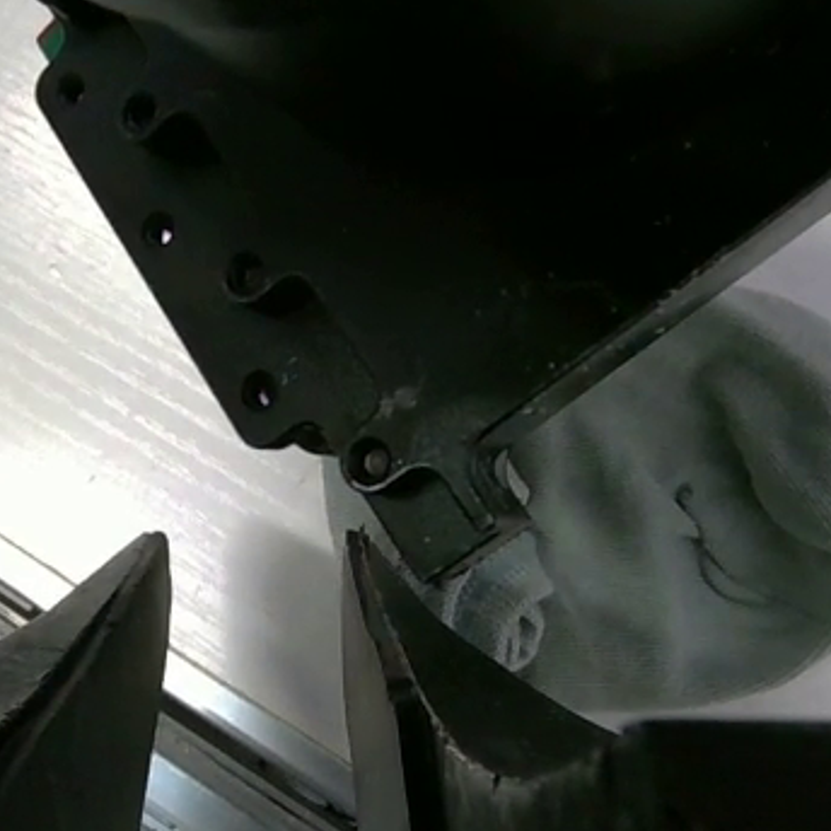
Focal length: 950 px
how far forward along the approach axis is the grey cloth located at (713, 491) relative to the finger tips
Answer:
1.8 cm in the pointing direction.
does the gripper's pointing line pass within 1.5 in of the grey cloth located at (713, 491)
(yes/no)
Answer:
no
